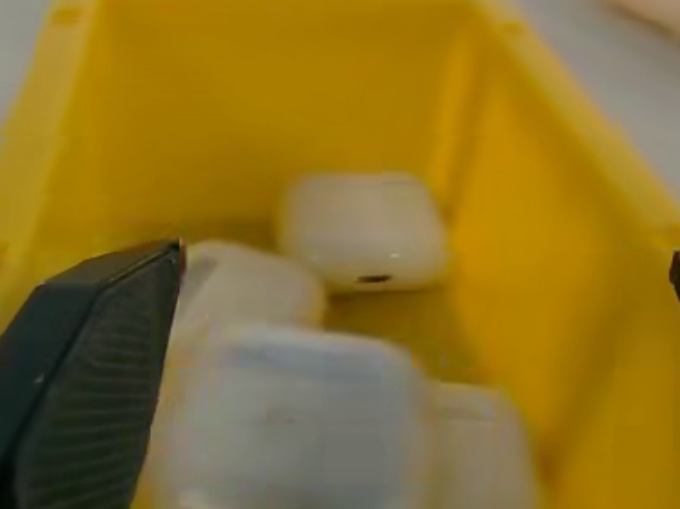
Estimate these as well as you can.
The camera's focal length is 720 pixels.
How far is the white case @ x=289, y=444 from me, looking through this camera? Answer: Its depth is about 14.4 centimeters.
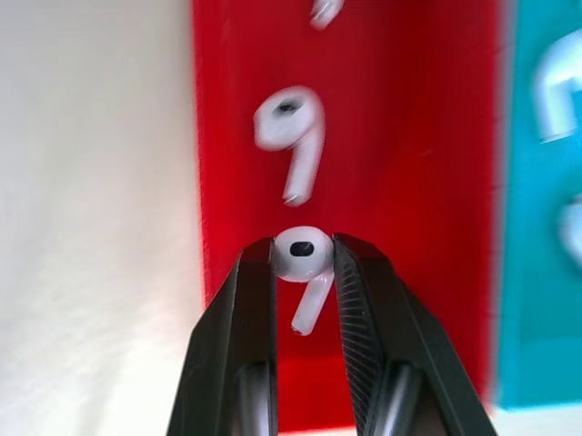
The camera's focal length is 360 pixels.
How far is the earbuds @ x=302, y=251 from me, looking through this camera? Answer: Its depth is about 9.7 centimeters.
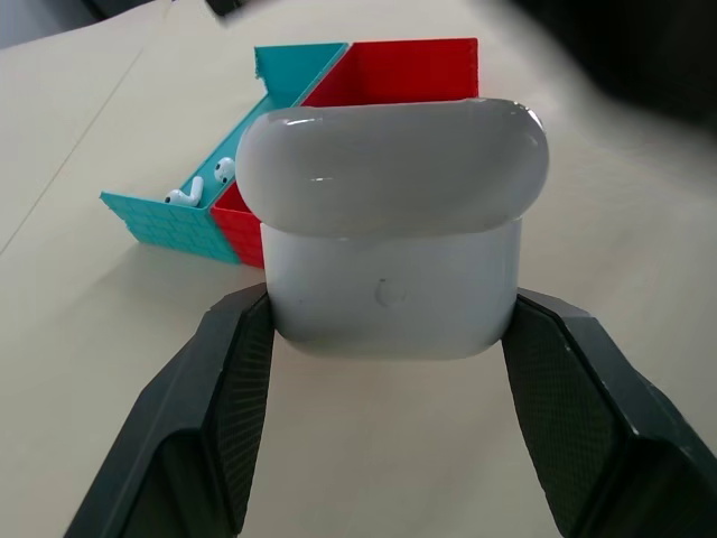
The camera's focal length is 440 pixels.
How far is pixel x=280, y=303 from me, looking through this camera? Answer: Its depth is about 9.0 centimeters.
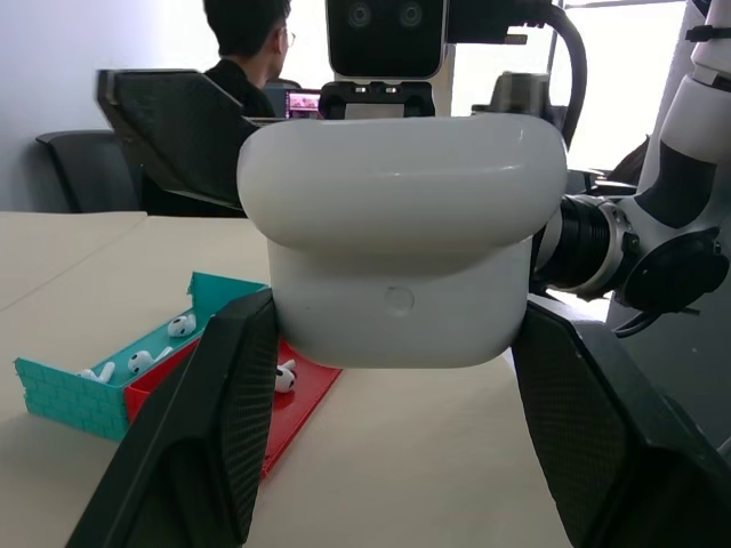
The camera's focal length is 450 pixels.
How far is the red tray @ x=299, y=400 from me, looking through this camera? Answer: Its depth is about 28.5 centimeters.
